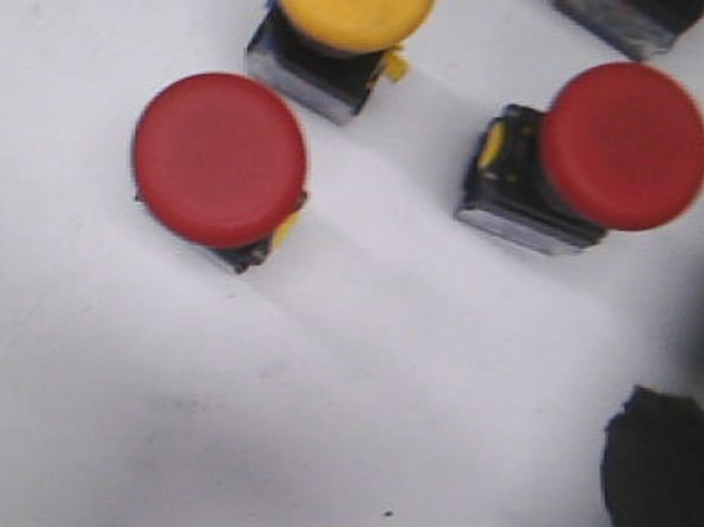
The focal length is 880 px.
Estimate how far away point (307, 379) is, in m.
0.26
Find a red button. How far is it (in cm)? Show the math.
Location: (217, 148)
Edges: (220, 74), (220, 248)
Size in pixels = 248 − 74 = 174 px
True size ≈ 3.7 cm
Depth = focal length × true size ÷ size in pixels = 880 × 3.7 ÷ 174 = 18.7 cm
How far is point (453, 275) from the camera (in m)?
0.27
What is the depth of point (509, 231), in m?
0.26
